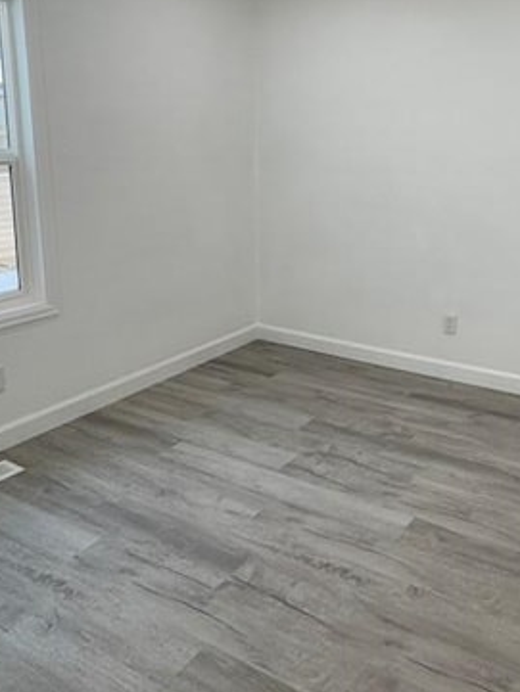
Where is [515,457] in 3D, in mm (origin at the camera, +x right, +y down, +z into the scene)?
(1236, 505, 3058)

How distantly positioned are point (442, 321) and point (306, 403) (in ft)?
3.30

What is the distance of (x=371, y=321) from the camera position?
14.0 feet

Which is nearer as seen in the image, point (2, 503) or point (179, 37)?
point (2, 503)

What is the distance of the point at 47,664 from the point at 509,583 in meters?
1.47

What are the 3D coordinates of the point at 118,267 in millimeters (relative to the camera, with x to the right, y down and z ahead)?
(-770, -483, 3731)

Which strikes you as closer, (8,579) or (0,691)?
(0,691)

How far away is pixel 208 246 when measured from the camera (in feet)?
14.1

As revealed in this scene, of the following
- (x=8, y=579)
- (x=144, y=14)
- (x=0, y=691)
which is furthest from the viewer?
(x=144, y=14)

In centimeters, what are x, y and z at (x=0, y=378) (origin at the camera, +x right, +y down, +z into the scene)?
(-120, 11, 331)

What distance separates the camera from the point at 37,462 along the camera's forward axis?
3.25m

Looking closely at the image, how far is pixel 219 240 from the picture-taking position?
14.3 feet

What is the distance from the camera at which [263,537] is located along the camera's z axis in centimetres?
259

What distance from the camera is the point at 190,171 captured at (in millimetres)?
4004

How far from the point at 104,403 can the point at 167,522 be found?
1274mm

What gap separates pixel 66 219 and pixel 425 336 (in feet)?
7.28

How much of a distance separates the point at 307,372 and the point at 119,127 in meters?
1.88

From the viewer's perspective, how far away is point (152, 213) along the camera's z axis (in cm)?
384

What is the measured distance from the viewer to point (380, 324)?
422 centimetres

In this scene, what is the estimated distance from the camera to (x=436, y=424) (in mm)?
3431

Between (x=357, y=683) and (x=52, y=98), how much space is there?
9.16ft

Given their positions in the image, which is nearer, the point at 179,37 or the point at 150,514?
the point at 150,514

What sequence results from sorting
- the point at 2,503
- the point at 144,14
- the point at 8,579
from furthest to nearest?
1. the point at 144,14
2. the point at 2,503
3. the point at 8,579
